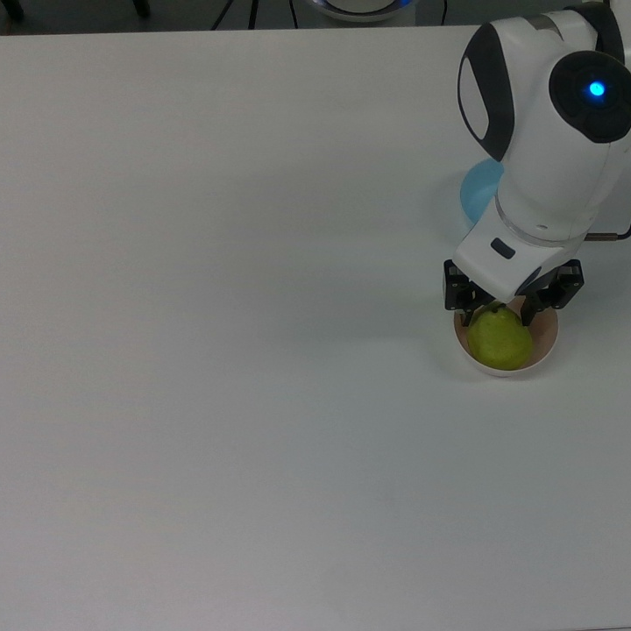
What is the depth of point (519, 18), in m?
0.625
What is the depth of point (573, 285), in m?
0.780
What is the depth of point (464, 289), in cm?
81.6
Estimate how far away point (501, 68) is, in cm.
60.2
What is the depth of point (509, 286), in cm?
64.6
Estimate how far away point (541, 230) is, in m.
0.635
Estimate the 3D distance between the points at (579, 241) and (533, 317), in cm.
20.1
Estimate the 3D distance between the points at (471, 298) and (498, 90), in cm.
26.7
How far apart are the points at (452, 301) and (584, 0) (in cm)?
30.4
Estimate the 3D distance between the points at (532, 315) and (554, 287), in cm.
3.9
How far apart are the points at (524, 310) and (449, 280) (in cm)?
13.1
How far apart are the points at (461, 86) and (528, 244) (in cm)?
14.5
